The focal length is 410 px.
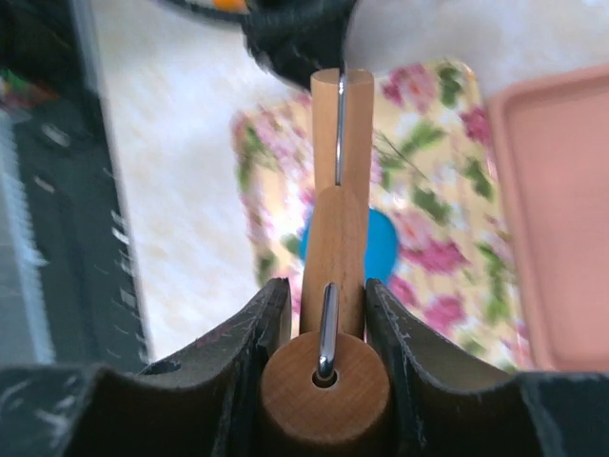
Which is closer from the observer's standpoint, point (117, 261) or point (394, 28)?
point (394, 28)

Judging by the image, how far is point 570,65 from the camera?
30.7cm

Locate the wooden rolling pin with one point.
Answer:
[338, 228]

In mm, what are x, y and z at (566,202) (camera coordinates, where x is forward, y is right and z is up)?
(304, 205, 21)

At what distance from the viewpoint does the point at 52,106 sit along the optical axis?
444mm

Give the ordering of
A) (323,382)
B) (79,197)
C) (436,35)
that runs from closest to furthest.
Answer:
(323,382) < (436,35) < (79,197)

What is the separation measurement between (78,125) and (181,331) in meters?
0.235

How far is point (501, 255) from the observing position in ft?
1.065

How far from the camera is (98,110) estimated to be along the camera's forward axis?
0.435m

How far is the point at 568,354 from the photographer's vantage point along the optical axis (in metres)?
0.308

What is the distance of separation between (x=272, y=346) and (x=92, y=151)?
0.411m

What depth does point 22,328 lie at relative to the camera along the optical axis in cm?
46.9

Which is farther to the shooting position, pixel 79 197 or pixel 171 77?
pixel 79 197

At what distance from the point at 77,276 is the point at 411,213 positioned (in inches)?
13.72

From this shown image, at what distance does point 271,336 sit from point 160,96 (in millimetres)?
377

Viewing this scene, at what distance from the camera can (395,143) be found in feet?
1.139

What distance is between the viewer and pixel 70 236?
1.467 feet

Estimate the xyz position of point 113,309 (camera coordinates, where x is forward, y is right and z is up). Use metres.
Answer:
(0.439, -0.195, -0.084)
